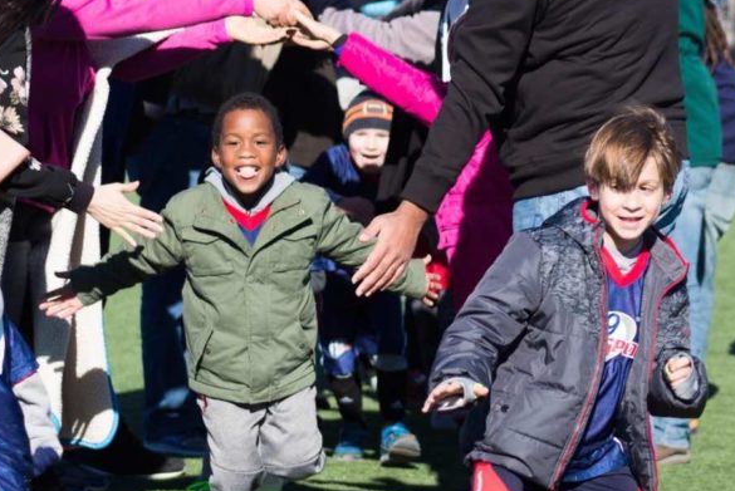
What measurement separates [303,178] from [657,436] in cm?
174

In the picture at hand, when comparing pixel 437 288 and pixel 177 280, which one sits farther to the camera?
pixel 177 280

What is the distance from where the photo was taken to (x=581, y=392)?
448cm

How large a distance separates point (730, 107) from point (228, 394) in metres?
3.34

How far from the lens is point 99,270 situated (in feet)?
18.1

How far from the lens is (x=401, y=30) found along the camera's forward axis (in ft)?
21.2

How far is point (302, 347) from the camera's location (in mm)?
5549

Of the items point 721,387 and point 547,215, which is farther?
point 721,387

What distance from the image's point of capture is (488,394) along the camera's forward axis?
452cm

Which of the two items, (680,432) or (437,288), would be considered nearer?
(437,288)

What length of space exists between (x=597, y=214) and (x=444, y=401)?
70 cm

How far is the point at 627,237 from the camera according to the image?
4.54m

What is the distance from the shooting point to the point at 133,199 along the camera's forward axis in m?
11.5

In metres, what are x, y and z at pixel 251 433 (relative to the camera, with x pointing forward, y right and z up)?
(5.53, -0.36, -0.58)

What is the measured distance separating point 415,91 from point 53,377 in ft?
5.07

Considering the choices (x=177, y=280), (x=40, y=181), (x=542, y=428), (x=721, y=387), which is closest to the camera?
(x=542, y=428)

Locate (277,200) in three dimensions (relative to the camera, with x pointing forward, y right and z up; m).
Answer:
(5.54, -0.28, 0.14)

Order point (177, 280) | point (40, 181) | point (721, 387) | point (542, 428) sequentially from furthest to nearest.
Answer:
point (721, 387), point (177, 280), point (40, 181), point (542, 428)

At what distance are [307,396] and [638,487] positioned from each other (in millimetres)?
1296

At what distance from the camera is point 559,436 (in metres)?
4.49

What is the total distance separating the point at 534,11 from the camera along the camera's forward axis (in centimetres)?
488

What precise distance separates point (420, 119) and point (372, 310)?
1.58 m

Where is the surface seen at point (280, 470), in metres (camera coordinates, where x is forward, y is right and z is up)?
(5.54, -0.27, -0.69)
